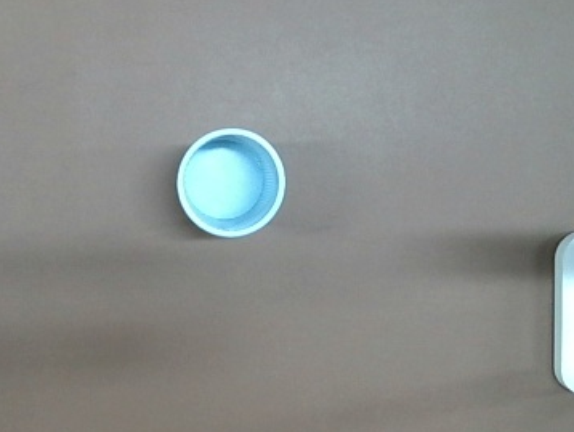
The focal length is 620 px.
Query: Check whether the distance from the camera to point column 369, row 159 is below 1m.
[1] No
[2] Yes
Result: 2
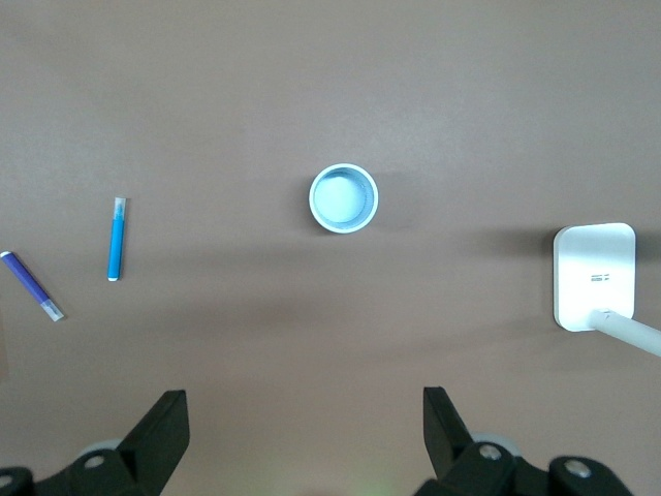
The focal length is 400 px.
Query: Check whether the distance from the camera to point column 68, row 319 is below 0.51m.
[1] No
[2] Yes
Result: 1
